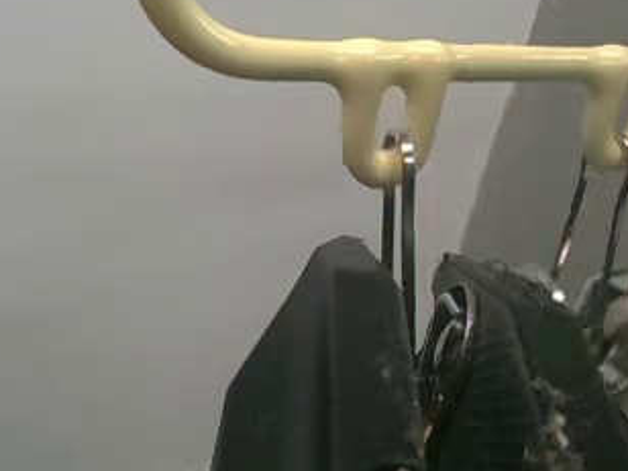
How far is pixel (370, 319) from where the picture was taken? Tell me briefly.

Pixel (370, 319) sits 7.6 centimetres from the camera.

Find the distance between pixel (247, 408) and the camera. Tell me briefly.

In this image, the depth of pixel (247, 408) is roughly 7.1 centimetres.

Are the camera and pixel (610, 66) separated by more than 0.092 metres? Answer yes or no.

Yes.

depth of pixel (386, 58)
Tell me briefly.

In this image, the depth of pixel (386, 58) is roughly 10.5 centimetres.

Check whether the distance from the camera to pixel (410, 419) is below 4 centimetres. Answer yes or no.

No.

